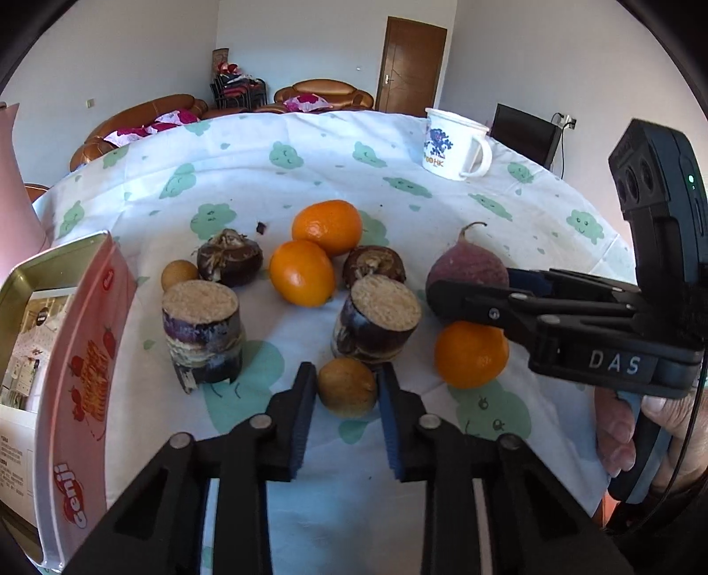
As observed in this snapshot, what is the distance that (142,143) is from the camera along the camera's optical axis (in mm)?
250

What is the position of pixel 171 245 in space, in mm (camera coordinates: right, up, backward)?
(-144, 47, -185)

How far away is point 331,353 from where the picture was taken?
0.453 feet

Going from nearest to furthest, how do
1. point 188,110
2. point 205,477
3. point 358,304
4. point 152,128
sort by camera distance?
point 205,477, point 358,304, point 152,128, point 188,110

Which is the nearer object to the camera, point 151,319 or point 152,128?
point 151,319

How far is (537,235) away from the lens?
272mm

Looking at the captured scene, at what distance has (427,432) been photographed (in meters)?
0.07

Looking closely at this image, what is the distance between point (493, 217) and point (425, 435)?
11.60 inches

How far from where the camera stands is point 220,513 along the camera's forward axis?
43mm

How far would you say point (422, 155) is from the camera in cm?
38.9

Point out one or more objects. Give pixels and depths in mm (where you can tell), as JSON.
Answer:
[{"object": "small brown longan", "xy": [348, 387], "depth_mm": 104}, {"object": "table", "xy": [309, 155], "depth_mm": 337}, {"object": "white enamel mug", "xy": [455, 144], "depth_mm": 306}, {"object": "open pink tin", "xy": [71, 335]}, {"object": "radish", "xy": [465, 265], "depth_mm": 129}]

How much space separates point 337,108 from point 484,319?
3611 mm

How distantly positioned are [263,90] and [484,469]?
446.2 centimetres

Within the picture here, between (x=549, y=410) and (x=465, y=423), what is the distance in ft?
0.21

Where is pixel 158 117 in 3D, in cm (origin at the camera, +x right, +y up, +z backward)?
(-192.5, 189.0, -176.2)

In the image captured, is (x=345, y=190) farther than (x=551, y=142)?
No

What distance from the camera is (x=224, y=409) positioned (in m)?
0.11

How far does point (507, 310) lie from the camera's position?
0.316 ft
